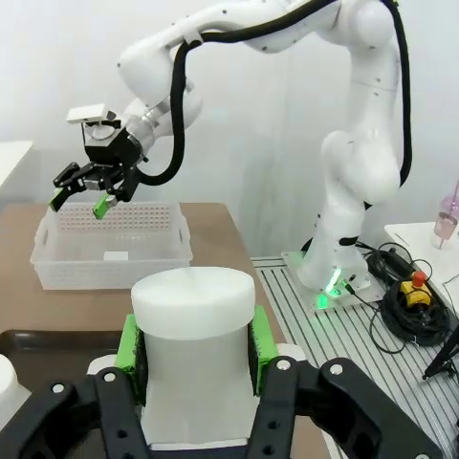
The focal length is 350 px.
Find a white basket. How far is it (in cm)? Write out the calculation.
Position in the image: (80, 251)
Edges: (34, 246), (189, 246)
Size in the image = 189 − 34 = 155 px
True size ≈ 28.5 cm
Distance from the camera = focal length × true size / size in the image = 350 × 28.5 / 155 = 64.4 cm
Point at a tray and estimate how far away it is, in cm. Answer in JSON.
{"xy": [44, 358], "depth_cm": 47.7}
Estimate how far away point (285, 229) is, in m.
1.68
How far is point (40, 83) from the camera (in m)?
1.24
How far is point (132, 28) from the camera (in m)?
1.15
